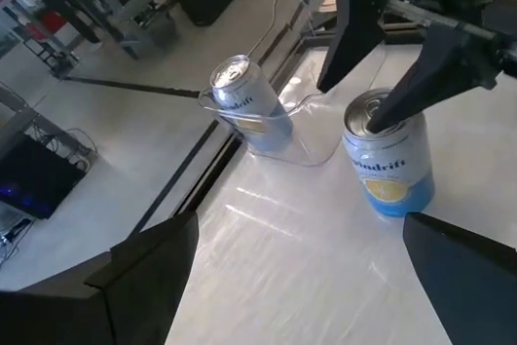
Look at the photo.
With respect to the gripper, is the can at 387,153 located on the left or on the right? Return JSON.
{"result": "right"}

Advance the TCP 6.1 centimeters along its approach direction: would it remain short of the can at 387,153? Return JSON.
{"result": true}

